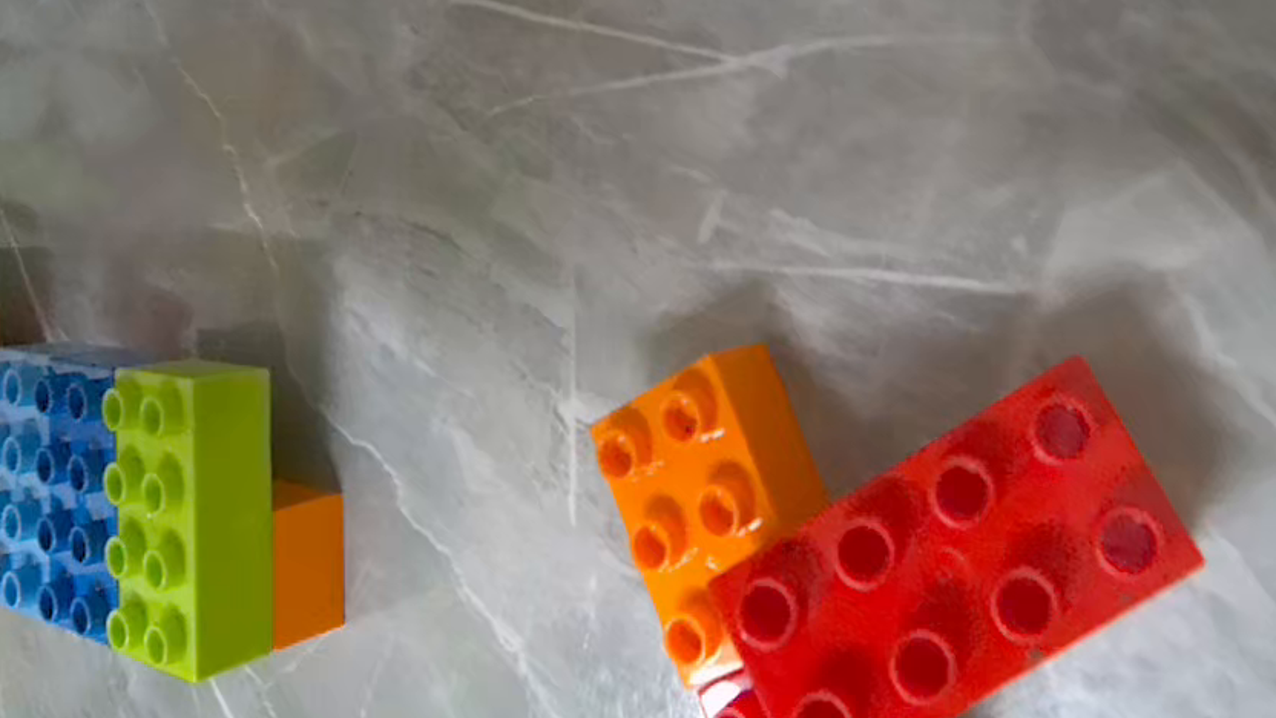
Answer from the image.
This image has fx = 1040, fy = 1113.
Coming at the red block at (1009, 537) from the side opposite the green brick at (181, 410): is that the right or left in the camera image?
right
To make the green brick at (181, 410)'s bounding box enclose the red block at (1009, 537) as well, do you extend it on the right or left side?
right
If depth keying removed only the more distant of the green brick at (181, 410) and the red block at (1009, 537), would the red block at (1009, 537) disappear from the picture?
no
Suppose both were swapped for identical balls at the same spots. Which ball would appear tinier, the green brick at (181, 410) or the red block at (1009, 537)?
the green brick
